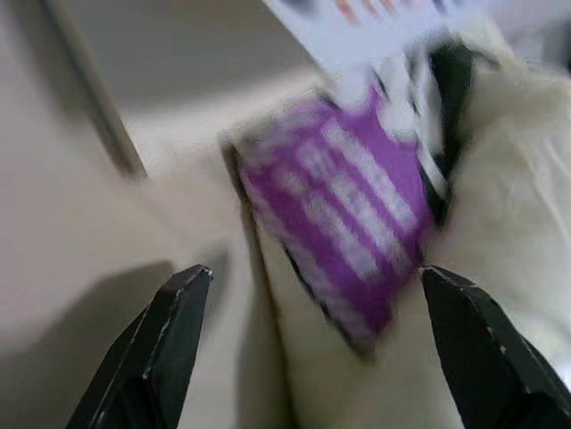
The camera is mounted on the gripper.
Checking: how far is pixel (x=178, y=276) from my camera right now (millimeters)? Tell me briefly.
The camera is 97 millimetres from pixel (x=178, y=276).
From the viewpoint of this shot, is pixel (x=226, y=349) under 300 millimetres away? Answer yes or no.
yes
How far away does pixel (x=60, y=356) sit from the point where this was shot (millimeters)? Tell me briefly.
The depth is 97 millimetres.
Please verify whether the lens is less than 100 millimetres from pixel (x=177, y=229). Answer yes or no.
no
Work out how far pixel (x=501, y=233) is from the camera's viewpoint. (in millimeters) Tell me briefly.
The depth is 161 millimetres.
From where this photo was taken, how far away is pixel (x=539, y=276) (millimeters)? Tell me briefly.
Estimated at 150 millimetres.
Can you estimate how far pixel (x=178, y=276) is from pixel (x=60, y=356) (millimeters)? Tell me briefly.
roughly 38 millimetres
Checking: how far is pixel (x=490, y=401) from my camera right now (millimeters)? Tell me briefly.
About 75 millimetres.
